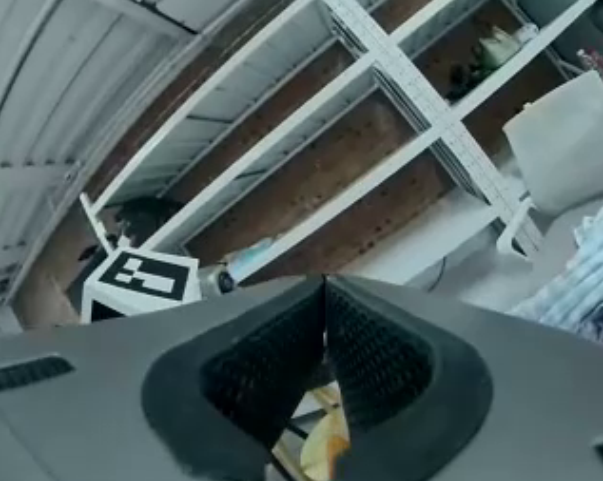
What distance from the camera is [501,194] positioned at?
41.07 inches

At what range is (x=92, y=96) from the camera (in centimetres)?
203.3

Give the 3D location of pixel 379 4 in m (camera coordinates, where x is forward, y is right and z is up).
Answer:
(1.392, 0.502, 1.505)

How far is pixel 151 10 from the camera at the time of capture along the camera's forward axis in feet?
4.556

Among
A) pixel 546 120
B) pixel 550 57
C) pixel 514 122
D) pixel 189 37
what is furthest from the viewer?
pixel 189 37

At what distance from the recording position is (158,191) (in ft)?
7.381

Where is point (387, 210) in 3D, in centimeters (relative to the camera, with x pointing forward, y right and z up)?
(188.8, 57.1, 18.7)

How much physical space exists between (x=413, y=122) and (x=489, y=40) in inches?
26.04

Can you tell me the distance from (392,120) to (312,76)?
623 millimetres

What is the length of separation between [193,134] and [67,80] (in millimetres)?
1262

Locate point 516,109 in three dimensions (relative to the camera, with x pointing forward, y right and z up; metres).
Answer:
(1.410, 1.391, 0.749)

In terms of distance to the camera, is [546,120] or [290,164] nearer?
[546,120]

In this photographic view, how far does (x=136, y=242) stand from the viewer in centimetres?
170.1

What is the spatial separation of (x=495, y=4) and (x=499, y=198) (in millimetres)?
1378

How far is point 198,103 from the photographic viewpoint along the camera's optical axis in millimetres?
1345

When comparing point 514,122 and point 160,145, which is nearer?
point 514,122

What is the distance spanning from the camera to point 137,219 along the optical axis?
1.712 meters

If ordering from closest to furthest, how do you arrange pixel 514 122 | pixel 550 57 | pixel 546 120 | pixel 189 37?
pixel 546 120
pixel 514 122
pixel 550 57
pixel 189 37

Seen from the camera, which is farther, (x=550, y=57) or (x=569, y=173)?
(x=550, y=57)

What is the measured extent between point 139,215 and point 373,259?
1469mm

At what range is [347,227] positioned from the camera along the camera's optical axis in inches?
79.12

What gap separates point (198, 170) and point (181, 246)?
0.665 meters

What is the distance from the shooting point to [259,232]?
2.207 metres
